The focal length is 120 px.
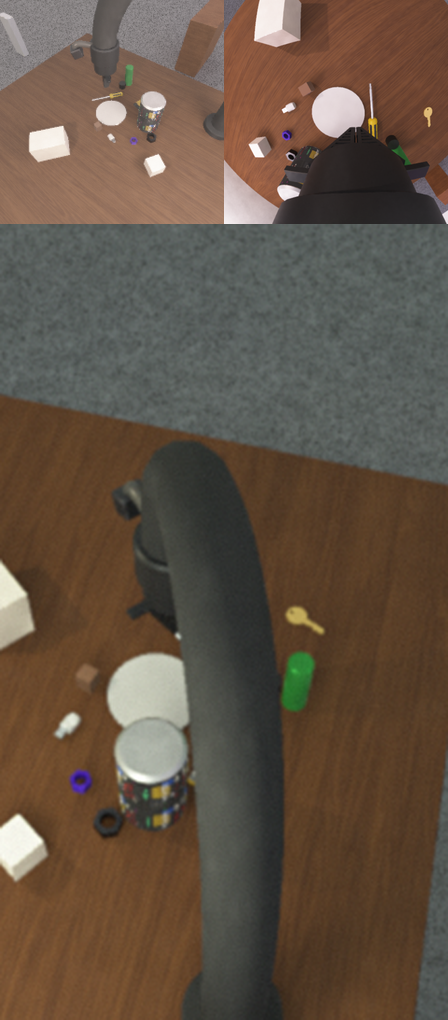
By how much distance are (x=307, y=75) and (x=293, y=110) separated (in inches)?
3.00

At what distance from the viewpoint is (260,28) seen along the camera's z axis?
134 mm

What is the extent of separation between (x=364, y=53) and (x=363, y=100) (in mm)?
86

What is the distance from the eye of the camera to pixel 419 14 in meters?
0.14

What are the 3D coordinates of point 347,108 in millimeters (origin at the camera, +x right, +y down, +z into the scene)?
(21, -7, 220)

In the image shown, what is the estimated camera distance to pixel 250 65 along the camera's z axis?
22.3cm

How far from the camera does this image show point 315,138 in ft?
0.83

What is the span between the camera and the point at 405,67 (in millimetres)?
187

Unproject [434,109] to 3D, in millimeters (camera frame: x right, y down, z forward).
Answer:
(213, -5, 200)

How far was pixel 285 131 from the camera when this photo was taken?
9.69 inches

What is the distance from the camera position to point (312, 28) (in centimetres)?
18.8

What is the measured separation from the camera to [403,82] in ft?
0.64

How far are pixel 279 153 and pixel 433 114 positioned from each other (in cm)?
38.3

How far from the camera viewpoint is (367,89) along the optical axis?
0.21m

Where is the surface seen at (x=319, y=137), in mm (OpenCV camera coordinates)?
(-34, 52, 250)

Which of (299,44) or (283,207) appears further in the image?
(299,44)

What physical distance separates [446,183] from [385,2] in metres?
1.39

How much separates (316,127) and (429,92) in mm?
245

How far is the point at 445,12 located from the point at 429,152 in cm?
36.2
